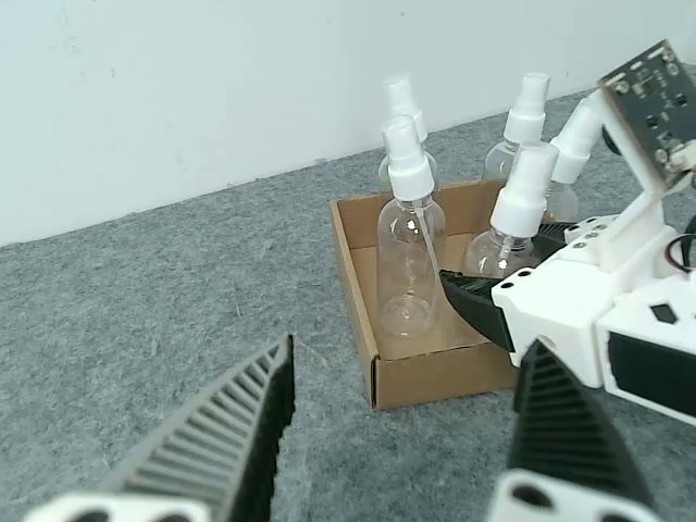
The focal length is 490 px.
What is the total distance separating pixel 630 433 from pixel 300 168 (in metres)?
0.38

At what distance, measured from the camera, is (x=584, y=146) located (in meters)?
0.27

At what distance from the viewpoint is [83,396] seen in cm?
31.4

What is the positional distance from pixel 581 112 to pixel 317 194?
10.56 inches

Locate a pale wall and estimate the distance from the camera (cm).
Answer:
[163,86], 42.5 cm

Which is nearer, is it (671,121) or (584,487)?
(584,487)

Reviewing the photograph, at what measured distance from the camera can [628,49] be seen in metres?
0.62

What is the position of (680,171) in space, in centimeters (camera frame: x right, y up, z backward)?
(10.2, 2.8, -15.1)

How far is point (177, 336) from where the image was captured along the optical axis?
34.9cm

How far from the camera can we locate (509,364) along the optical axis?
0.28 meters

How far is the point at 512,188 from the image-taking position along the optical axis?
9.27 inches

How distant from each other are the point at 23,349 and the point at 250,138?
0.27 meters

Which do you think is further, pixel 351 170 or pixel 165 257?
pixel 351 170

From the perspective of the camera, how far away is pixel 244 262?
408 mm

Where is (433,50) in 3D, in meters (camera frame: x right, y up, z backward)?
(0.090, 0.220, -0.511)

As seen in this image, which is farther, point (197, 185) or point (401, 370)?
point (197, 185)

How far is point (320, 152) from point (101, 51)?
21.9 cm

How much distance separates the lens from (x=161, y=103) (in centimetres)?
43.3
